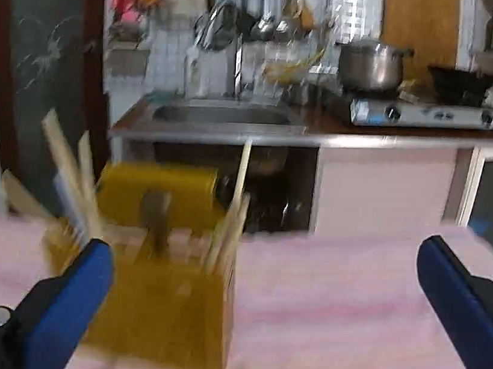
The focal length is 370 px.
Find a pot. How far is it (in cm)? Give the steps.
Pixel: (370, 65)
Edges: (339, 61), (403, 70)
Apparent size = sqrt((403 - 339)**2 + (70 - 61)**2) = 65 px
Physical size ~ 23.2 cm
Depth = focal length * physical size / apparent size = 370 * 23.2 / 65 = 132.1 cm
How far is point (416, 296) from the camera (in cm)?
39.3
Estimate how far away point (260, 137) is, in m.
1.054
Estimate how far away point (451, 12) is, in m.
1.603
